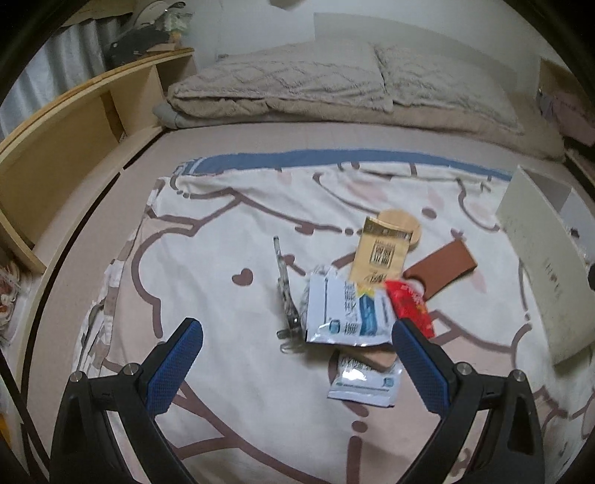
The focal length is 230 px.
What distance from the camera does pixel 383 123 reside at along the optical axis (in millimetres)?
546

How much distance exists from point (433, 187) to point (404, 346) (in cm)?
32.8

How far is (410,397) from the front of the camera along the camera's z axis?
15.5 cm

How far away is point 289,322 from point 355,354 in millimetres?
66

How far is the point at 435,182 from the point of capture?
323 mm

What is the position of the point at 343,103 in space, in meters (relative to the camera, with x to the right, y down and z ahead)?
(0.127, -0.415, 0.518)

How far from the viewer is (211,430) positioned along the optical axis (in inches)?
5.62

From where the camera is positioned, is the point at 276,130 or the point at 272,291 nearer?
the point at 272,291

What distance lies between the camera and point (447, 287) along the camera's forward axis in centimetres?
22.2

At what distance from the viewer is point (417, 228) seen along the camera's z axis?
10.42 inches

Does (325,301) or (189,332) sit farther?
(325,301)

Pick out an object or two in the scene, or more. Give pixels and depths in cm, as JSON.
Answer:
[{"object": "cartoon-print blanket", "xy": [223, 268], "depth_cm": 24.9}]

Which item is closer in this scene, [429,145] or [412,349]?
[412,349]

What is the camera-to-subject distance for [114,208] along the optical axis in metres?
0.336

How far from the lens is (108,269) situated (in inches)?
8.51

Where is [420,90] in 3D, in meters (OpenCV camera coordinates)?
(0.387, -0.518, 0.498)

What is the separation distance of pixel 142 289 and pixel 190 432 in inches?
6.39

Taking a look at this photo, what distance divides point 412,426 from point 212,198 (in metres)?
0.369
